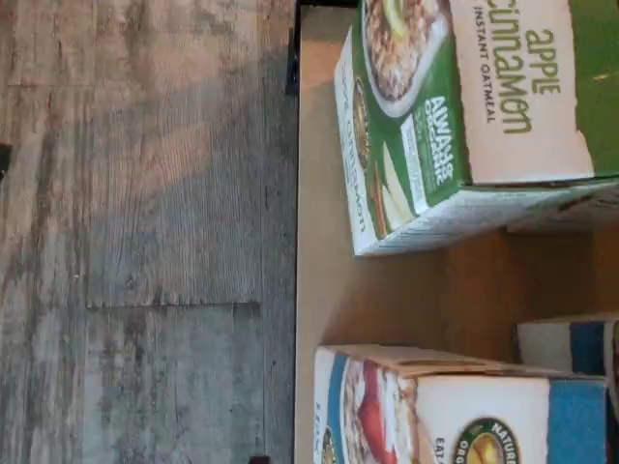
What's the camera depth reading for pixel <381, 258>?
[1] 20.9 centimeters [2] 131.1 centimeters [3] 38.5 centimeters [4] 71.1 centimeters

[3]

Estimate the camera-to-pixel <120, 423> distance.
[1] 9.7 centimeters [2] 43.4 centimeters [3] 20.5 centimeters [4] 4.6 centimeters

[2]

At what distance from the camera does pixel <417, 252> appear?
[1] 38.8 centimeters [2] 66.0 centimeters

[1]

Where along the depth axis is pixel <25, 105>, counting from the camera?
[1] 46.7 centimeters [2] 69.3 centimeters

[1]

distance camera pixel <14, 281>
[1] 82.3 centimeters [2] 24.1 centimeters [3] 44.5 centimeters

[3]

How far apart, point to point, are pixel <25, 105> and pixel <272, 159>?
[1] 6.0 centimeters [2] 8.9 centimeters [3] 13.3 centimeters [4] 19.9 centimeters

[4]

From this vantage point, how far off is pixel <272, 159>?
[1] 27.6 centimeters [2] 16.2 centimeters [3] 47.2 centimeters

[3]

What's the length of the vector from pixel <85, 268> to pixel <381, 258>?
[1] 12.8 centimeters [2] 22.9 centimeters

[2]

